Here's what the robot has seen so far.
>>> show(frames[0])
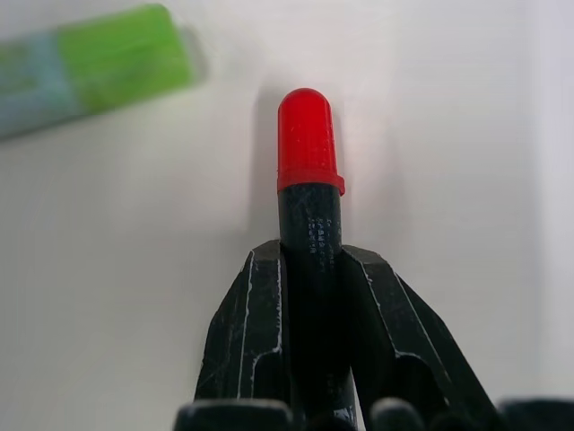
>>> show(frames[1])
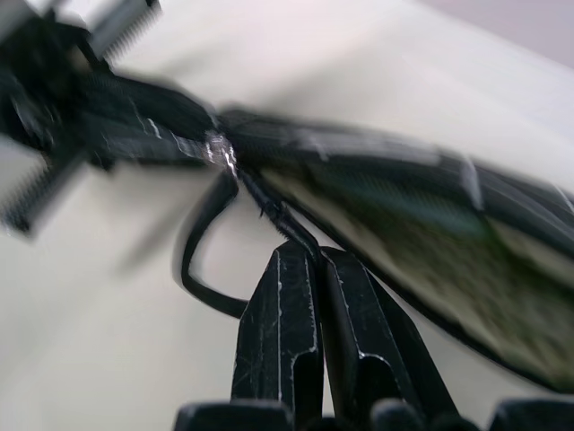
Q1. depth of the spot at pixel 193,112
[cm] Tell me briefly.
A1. About 11.7 centimetres from the camera.

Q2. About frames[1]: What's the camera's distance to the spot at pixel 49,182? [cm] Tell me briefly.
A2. Looks like 14.1 centimetres.

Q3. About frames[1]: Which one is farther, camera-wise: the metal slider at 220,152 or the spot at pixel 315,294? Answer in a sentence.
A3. The metal slider at 220,152 is further.

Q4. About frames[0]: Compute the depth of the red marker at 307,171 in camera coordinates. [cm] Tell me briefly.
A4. Roughly 9.4 centimetres.

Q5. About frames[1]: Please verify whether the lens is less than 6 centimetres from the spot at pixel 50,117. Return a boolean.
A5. false

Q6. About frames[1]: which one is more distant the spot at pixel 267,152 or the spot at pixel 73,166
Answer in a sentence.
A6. The spot at pixel 73,166 is farther.

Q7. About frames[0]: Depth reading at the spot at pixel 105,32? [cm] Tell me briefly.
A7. Maybe 10.1 centimetres.

